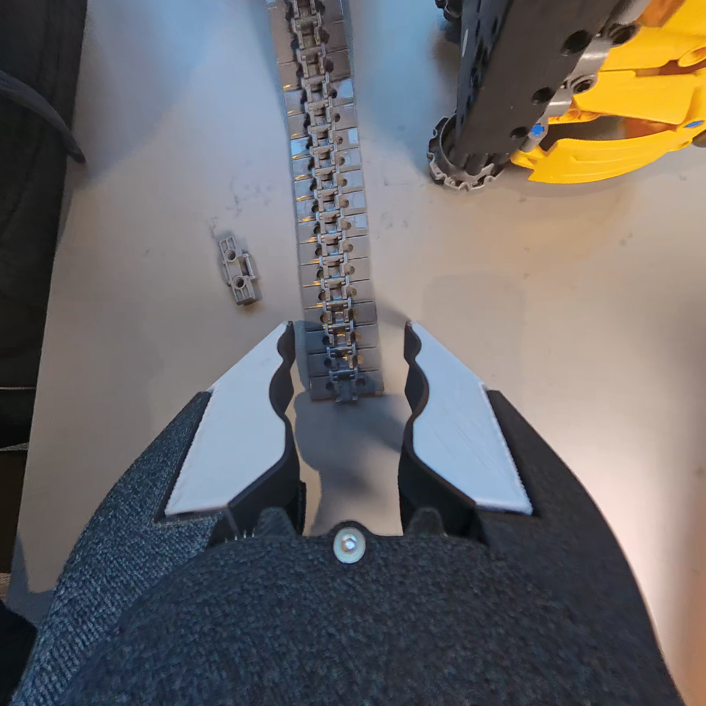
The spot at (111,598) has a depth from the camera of 4.8 centimetres.
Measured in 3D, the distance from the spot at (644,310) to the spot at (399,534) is 16.0 centimetres.
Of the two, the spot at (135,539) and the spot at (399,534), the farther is the spot at (399,534).
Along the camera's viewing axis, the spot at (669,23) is 7.1 centimetres out.
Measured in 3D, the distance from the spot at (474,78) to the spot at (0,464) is 42.0 centimetres.
